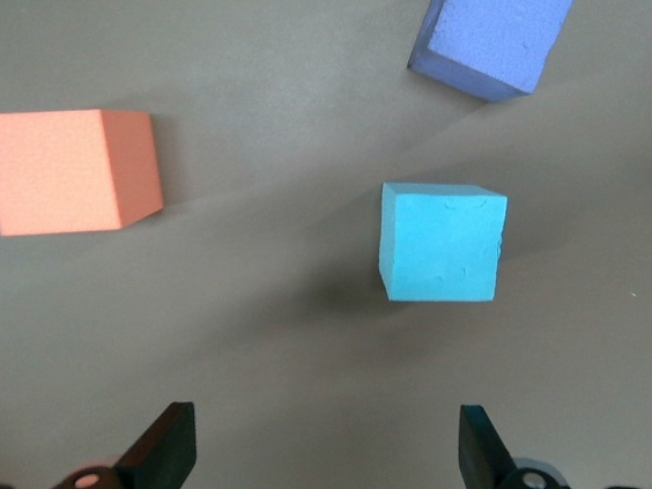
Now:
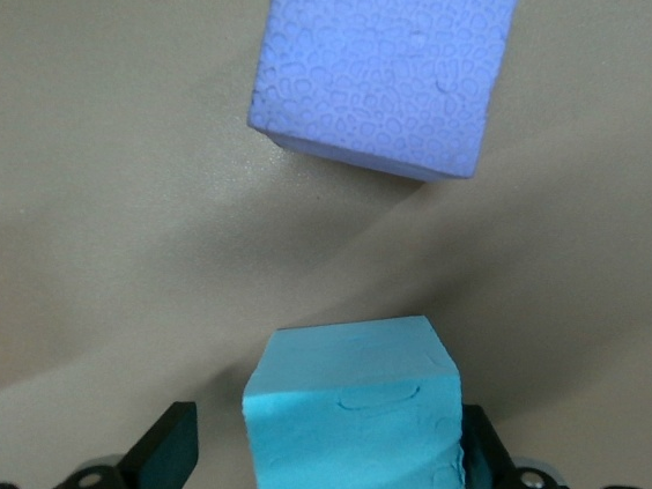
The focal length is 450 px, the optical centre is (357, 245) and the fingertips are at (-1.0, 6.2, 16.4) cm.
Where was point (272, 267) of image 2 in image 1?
[387, 142]
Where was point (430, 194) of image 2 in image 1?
[488, 110]
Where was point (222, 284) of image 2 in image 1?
[355, 148]
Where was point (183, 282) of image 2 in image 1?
[330, 143]
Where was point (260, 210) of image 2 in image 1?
[385, 106]
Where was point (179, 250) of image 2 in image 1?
[331, 123]
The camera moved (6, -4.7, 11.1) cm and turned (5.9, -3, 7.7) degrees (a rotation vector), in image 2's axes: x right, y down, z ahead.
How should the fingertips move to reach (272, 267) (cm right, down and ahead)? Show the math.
Match in image 1: (387, 142)
Lens distortion: small
Corrected for the turn = (387, 142) rotated by (-5.9, 3, -7.7) degrees = (399, 185)
Shift in x = 399 - 272 = 127 px
Pixels from centre = 399 - 357 = 42 px
Depth = (focal length * move right - pixels from centre * move ahead) / shift = (450 * 6 - 42 * 11.1) / 127 = (2700 - 466.2) / 127 = 2233.8 / 127 = 17.6 cm
Right of the camera = (x - centre x) * depth / focal length = (272 - 357) * 17.6 / 450 = -3.3 cm
Down from the camera = (y - centre y) * depth / focal length = (267 - 245) * 17.6 / 450 = 0.9 cm
From the fingertips = (right, down, depth) - fingertips = (-3.3, 0.9, 17.6) - (-1.0, 6.2, 16.4) = (-2.3, -5.3, 1.2) cm
Between the fingers? no
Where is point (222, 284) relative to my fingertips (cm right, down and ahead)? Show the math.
Match in image 1: (355, 148)
Lens distortion: small
Corrected for the turn = (355, 148) rotated by (-5.9, 3, -7.7) degrees = (369, 195)
Shift in x = 369 - 222 = 147 px
Pixels from centre = 369 - 357 = 12 px
Depth = (focal length * move right - pixels from centre * move ahead) / shift = (450 * 6 - 12 * 11.1) / 147 = (2700 - 133.2) / 147 = 2566.8 / 147 = 17.5 cm
Right of the camera = (x - centre x) * depth / focal length = (222 - 357) * 17.5 / 450 = -5.2 cm
Down from the camera = (y - centre y) * depth / focal length = (284 - 245) * 17.5 / 450 = 1.5 cm
From the fingertips = (right, down, depth) - fingertips = (-5.2, 1.5, 17.5) - (-1.0, 6.2, 16.4) = (-4.2, -4.7, 1.1) cm
Between the fingers? no
